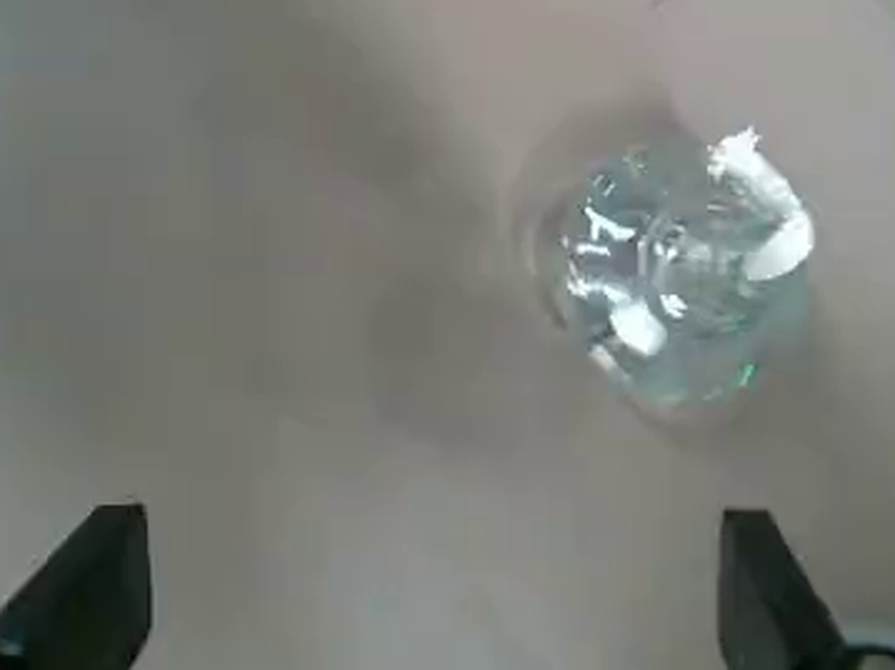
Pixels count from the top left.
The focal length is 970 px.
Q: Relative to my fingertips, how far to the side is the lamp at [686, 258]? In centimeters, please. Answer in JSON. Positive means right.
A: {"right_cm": 6.3}
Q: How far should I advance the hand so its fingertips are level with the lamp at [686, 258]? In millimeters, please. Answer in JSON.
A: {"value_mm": 136}
